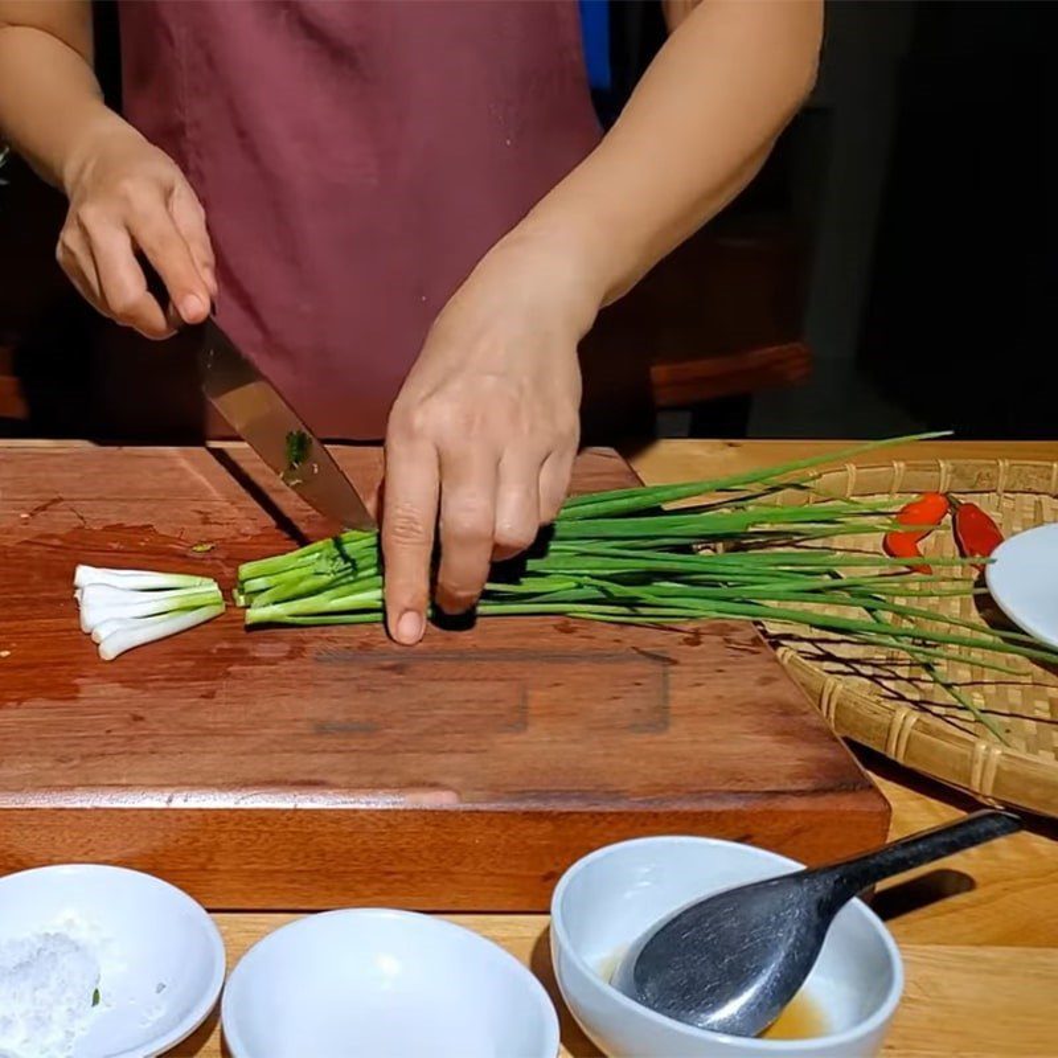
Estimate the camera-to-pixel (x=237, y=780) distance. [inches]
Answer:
Looks like 31.8 inches.
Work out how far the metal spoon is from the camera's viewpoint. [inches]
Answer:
28.7 inches from the camera.
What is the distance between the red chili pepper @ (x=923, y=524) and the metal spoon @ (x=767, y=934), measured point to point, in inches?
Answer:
Looks like 11.9 inches.
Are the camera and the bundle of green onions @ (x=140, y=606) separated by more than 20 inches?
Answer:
yes
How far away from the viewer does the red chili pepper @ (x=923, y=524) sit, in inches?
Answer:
Close to 38.6 inches.
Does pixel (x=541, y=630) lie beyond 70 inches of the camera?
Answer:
no
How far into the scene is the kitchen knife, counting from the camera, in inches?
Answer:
About 37.4 inches from the camera.
